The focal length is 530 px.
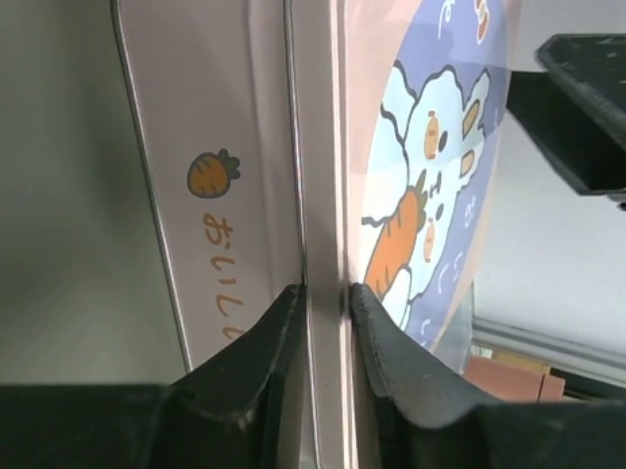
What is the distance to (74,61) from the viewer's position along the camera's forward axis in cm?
12.8

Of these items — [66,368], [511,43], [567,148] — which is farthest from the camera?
[567,148]

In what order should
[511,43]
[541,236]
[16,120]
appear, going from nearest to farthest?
[16,120], [511,43], [541,236]

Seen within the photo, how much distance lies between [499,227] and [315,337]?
0.503m

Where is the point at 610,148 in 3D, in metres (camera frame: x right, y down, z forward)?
(0.161, -0.046, 0.279)

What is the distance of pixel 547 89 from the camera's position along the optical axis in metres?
0.277

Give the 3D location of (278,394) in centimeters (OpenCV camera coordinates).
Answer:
(-0.5, 2.4, 7.9)

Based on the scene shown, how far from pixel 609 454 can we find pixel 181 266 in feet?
0.490

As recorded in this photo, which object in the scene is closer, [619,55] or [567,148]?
[619,55]

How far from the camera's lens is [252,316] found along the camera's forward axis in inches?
6.50

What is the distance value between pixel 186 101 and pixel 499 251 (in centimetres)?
56.5

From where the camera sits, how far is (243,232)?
0.488ft

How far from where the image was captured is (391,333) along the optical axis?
0.102 m

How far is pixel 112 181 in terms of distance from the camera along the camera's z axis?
0.477 feet

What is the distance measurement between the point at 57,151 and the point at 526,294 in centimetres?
64.7

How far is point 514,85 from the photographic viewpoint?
27.8 centimetres

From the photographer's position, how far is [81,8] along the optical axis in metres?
0.126

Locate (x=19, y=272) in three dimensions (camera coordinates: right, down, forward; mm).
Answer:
(-69, 9, 125)

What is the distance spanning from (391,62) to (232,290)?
81 millimetres

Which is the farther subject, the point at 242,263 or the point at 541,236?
the point at 541,236

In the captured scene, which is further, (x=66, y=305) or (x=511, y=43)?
(x=511, y=43)

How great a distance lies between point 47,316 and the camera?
0.438 ft

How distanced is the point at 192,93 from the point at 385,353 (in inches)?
3.27
